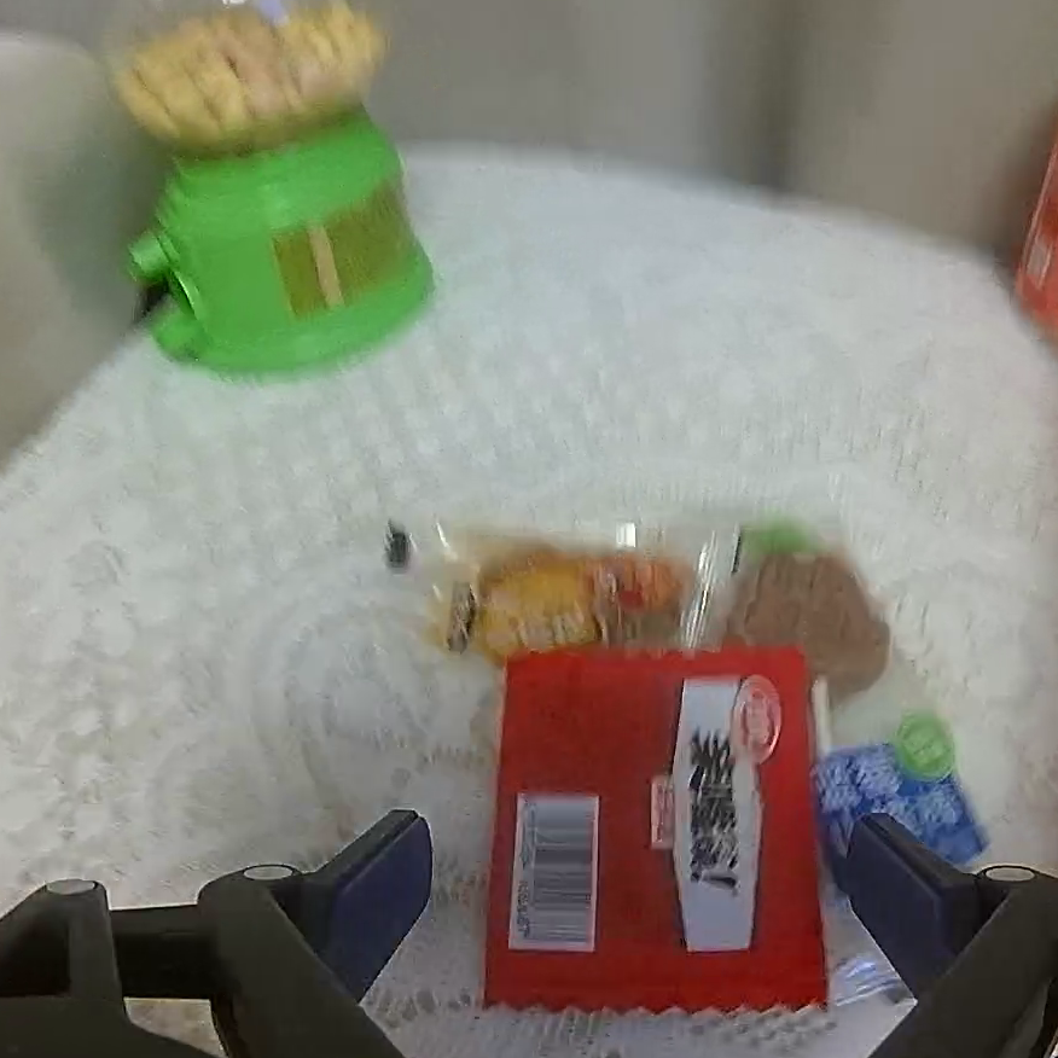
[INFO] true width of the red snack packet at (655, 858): 0.061 m
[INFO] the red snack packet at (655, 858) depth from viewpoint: 0.165 m
